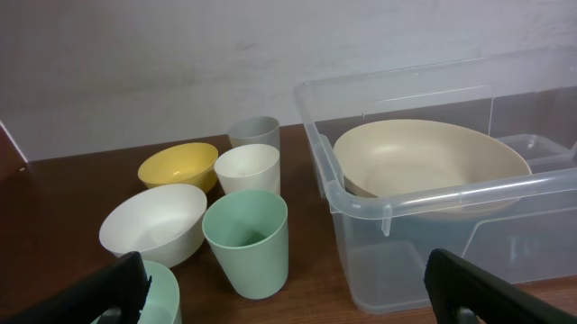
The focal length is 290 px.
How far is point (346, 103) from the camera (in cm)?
40.8
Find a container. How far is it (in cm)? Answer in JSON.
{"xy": [503, 94], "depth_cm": 42.1}
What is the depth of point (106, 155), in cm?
60.3
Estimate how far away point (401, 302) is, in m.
0.235
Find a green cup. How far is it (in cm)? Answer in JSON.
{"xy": [245, 223], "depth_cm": 29.6}
